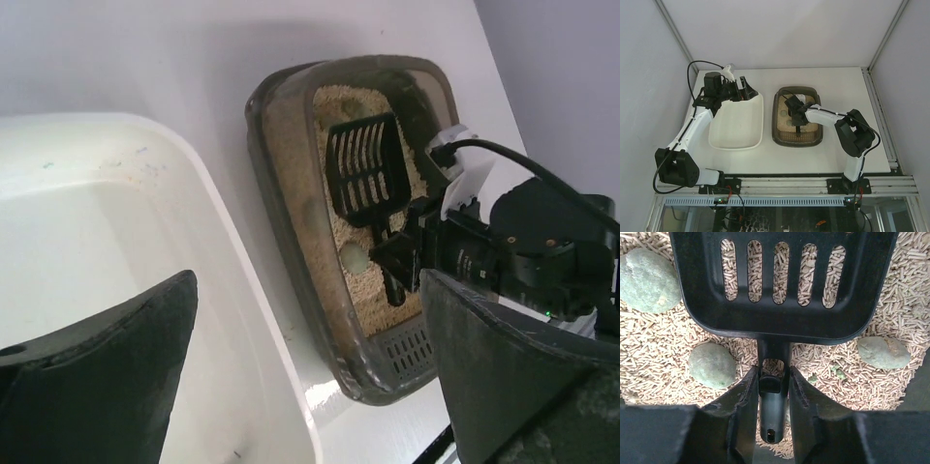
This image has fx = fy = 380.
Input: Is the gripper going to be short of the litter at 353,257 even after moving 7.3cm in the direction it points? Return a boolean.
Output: True
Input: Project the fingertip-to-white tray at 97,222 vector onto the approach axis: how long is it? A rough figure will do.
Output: 13cm
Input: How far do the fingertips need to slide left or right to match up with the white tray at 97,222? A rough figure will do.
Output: Left: 18cm
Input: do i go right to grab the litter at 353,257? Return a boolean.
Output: True
